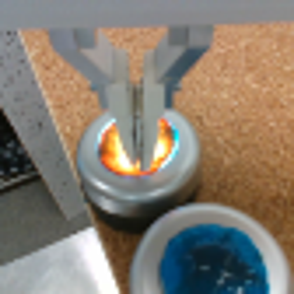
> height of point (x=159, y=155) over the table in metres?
0.041
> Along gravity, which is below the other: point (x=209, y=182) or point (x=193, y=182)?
point (x=209, y=182)
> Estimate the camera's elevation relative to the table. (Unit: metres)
0.195
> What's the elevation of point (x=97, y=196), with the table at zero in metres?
0.026
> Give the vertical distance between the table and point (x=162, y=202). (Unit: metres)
0.029
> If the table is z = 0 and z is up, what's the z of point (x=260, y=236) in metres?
0.039
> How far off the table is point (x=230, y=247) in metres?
0.046
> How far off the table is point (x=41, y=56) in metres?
0.000
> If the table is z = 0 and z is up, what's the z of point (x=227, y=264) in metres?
0.048
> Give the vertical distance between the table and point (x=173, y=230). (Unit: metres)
0.038
